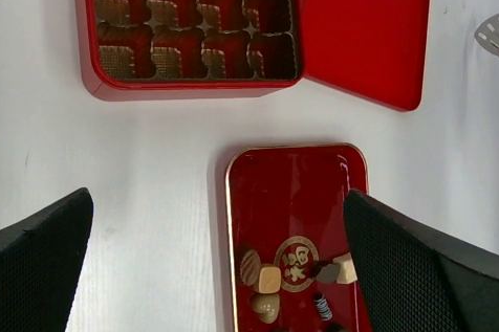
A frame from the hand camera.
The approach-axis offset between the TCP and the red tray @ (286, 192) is 14.8 cm.
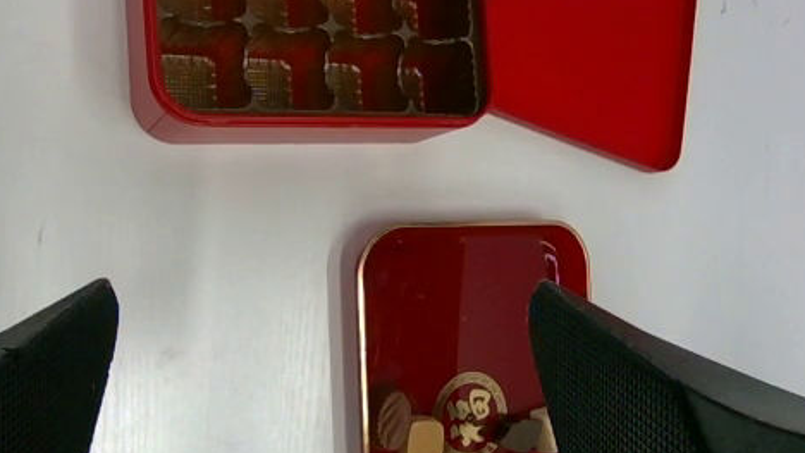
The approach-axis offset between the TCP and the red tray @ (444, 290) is 14.6 cm.
